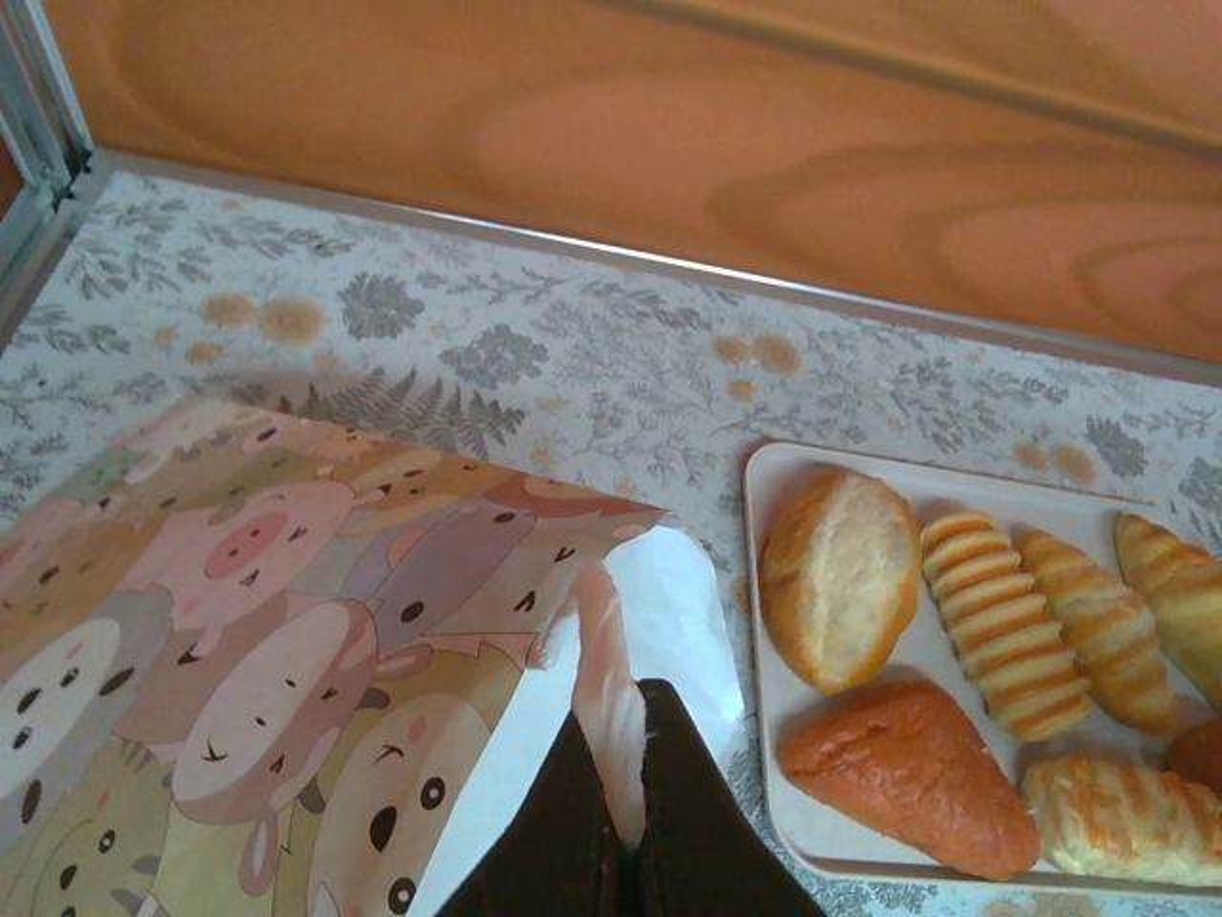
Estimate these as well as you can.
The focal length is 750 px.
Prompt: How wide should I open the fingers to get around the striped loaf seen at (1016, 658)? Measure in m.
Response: About 0.063 metres across.

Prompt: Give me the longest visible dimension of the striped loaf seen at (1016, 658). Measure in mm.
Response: Roughly 141 millimetres.

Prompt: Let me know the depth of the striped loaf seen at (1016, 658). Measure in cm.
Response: The depth is 44.3 centimetres.

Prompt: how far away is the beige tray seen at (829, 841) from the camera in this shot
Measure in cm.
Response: It's about 39.5 centimetres away.

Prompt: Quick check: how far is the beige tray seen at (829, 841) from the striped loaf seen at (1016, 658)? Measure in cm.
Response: Roughly 16.0 centimetres.

